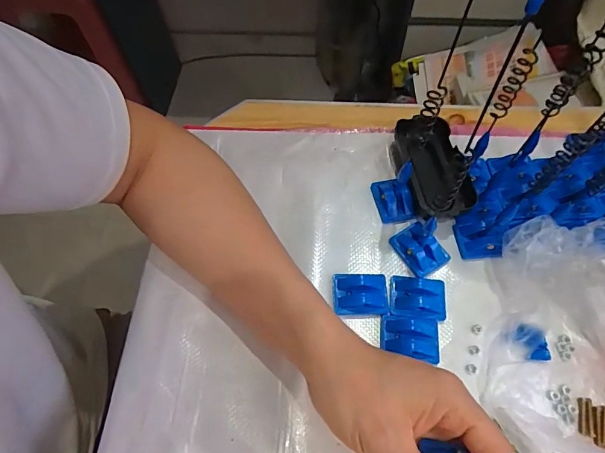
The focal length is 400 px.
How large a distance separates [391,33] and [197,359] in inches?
47.28

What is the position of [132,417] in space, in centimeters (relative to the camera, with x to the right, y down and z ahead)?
(-12.3, 13.8, 28.8)

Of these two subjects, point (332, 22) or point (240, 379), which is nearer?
point (240, 379)

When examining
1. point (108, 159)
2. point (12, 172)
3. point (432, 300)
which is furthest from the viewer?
point (432, 300)

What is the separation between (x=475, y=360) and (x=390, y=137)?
0.226 meters

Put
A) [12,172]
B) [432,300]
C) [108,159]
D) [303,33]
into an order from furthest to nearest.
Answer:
[303,33]
[432,300]
[108,159]
[12,172]

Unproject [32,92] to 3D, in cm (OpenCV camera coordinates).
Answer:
(-15.1, -7.5, 22.2)

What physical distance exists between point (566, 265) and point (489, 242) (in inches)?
2.33

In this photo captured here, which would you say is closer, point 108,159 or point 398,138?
point 108,159

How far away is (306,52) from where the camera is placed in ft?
5.361

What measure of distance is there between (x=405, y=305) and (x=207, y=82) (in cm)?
167.9

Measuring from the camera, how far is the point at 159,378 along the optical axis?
0.301 meters

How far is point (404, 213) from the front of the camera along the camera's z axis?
36.4 cm

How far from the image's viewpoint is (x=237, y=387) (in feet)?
0.973

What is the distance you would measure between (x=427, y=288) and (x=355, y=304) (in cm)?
6.0

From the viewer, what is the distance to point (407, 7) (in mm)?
1105

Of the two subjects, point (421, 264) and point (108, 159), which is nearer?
point (108, 159)

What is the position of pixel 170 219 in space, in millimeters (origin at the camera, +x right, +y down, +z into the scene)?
(-100, -5, 302)

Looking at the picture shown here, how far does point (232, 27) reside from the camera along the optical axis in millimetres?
1618

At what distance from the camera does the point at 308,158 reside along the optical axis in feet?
1.298

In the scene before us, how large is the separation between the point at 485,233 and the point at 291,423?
0.220 meters

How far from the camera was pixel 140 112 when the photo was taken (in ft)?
1.056

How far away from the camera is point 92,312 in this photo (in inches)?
20.24
